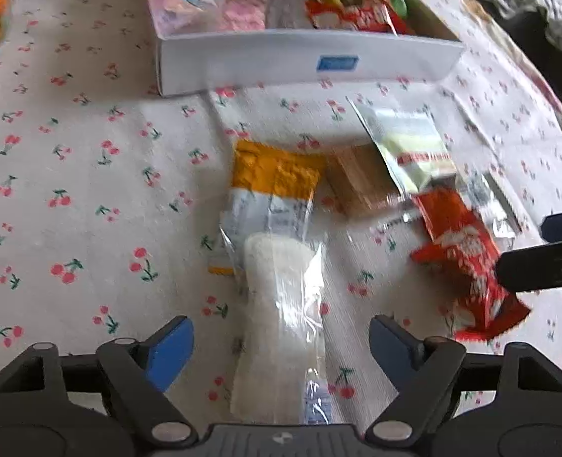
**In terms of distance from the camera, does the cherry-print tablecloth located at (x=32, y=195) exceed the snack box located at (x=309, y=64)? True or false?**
false

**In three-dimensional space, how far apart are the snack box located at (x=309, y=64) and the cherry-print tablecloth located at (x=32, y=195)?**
Around 19.8 centimeters, point to point.

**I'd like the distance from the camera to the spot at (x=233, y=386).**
Roughly 14.7 centimeters.

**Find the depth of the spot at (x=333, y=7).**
That's 24.4 centimeters.

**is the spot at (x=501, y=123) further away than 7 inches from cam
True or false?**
true

